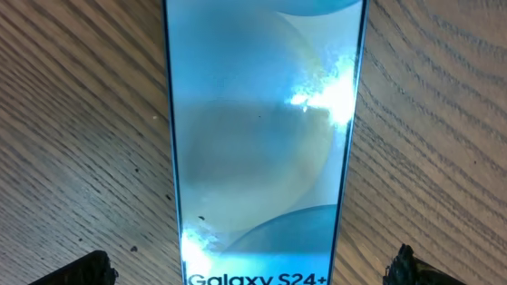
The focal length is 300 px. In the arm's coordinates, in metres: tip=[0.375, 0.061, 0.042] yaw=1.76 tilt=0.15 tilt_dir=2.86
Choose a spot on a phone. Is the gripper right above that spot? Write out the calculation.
Phone: at (264, 54)
Spot straight below the gripper: (247, 209)
Error right in the picture ≈ 0.006 m
Error up in the picture ≈ 0.065 m
Picture right, in the arm's axes = (cos(yaw), sin(yaw)) = (cos(1.76), sin(1.76)) = (-0.188, 0.982)
Picture up, in the arm's axes = (-sin(yaw), cos(yaw)) = (-0.982, -0.188)
Move = error right × picture right + error up × picture up = 0.006 × (-0.188, 0.982) + 0.065 × (-0.982, -0.188) = (-0.065, -0.006) m
New position = tip + move = (0.375, 0.061) + (-0.065, -0.006) = (0.310, 0.055) m
Length of the move = √((-0.065)² + (-0.006)²) = 0.065 m
Lined up (within 0.02 m)? 0.065 ≥ 0.02, so no
